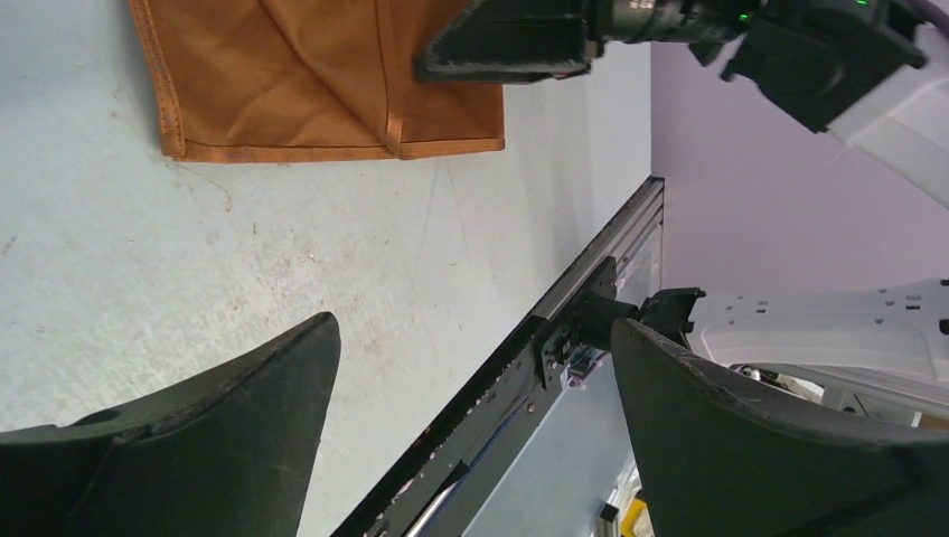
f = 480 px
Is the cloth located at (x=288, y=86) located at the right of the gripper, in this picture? No.
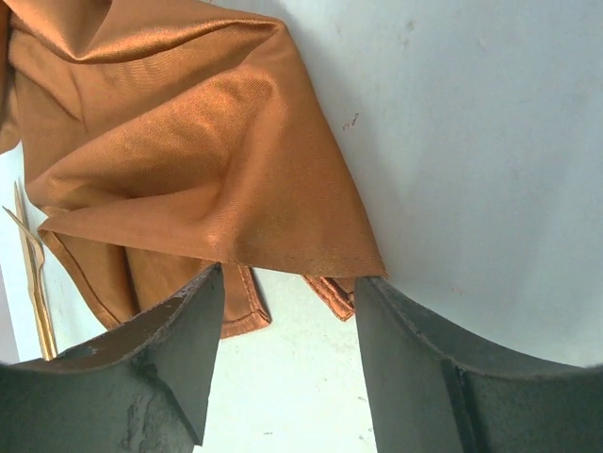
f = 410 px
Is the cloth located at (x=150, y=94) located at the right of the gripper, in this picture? No.
